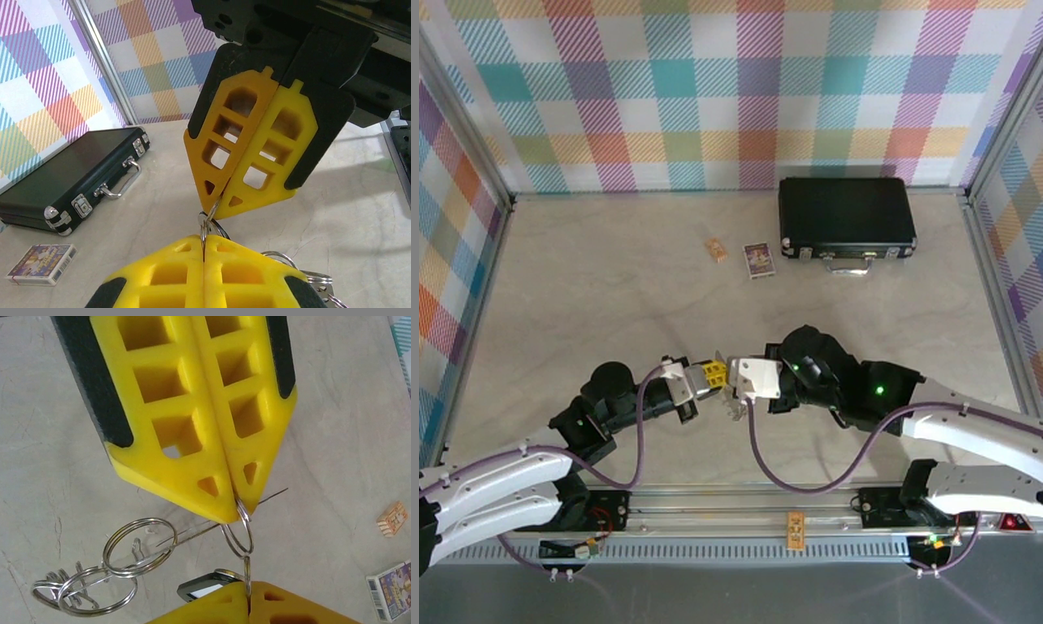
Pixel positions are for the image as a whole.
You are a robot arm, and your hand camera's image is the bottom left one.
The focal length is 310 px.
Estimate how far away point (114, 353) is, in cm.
6.2
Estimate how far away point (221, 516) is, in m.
0.081
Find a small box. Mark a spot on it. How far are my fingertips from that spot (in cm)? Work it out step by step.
Where the fingertips would meet: pixel (249, 601), depth ≈ 9.3 cm
Small box: pixel (396, 590), depth ≈ 40.7 cm
Ahead = object depth - fingertip depth = 40.7 - 9.3 = 31.4 cm
Right of the fingertips ≈ 20.1 cm
Down from the fingertips ≈ 10.5 cm
Distance = √(ahead² + right² + down²) = √(31.4² + 20.1² + 10.5²) = 38.7 cm
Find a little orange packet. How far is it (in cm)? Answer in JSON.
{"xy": [393, 518], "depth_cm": 45.5}
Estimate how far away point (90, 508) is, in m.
0.256
